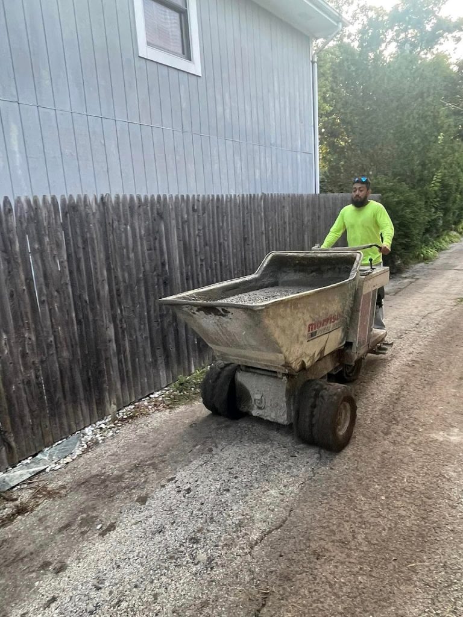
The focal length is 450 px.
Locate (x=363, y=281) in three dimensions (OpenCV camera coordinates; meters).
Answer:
(1.24, -0.26, 4.20)

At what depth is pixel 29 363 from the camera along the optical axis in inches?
147

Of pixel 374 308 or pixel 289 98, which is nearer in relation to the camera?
pixel 374 308

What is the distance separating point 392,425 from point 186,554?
87.7 inches

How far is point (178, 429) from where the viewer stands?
423 cm

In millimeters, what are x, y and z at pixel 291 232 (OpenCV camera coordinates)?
(1032, -1312, 7695)

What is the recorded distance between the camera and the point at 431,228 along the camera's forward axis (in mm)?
15133

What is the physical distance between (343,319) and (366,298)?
46 centimetres

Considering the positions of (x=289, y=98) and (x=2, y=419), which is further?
(x=289, y=98)

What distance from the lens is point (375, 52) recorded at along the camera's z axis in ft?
55.2

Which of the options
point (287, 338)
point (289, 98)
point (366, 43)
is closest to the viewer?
point (287, 338)

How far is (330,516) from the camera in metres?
2.91

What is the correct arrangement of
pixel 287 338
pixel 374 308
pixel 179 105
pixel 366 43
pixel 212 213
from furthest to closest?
pixel 366 43 → pixel 179 105 → pixel 212 213 → pixel 374 308 → pixel 287 338

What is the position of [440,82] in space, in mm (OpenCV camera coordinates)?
(7228, -7810, 15430)

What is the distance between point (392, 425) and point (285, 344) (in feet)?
4.89

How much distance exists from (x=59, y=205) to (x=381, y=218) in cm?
368

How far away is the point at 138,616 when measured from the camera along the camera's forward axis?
2.28m

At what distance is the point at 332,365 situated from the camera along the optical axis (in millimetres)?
4320

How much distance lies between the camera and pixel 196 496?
320 cm

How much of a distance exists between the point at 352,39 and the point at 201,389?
18.0 metres

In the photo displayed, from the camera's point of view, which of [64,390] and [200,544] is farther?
[64,390]

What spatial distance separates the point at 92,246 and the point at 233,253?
2.33 metres

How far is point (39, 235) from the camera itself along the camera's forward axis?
3768mm
